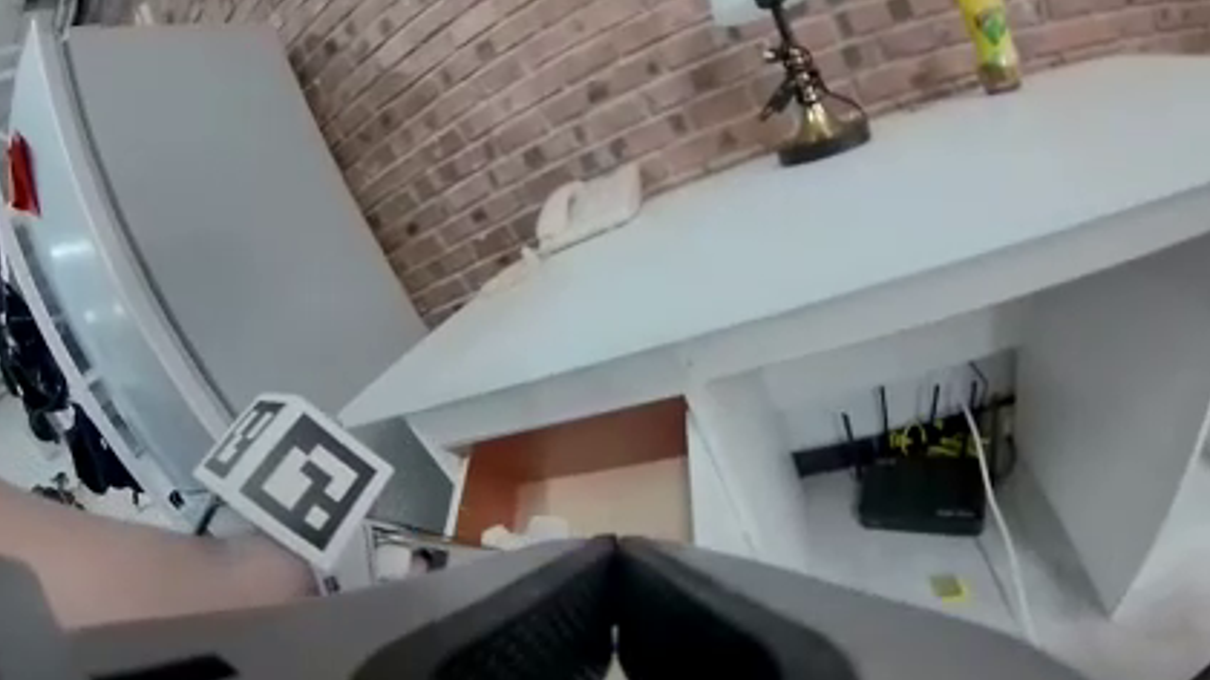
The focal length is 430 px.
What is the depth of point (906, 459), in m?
0.844
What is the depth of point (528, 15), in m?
0.709
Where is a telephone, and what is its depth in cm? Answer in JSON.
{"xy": [577, 208], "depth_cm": 71.7}
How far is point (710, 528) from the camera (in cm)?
32.4
